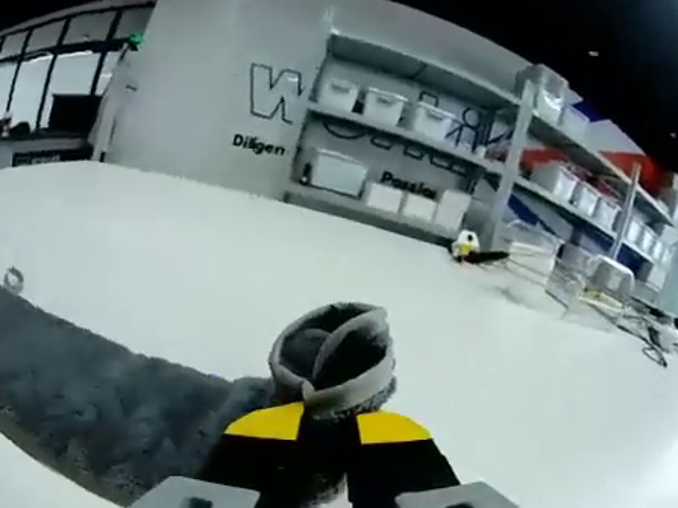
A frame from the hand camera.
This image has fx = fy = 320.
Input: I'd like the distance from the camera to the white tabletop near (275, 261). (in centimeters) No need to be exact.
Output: It's about 47 cm away.
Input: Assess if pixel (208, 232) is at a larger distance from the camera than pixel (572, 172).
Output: No.
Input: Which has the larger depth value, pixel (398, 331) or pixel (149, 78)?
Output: Pixel (149, 78) is further away.
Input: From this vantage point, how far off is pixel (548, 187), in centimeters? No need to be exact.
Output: Somewhere near 223 cm.
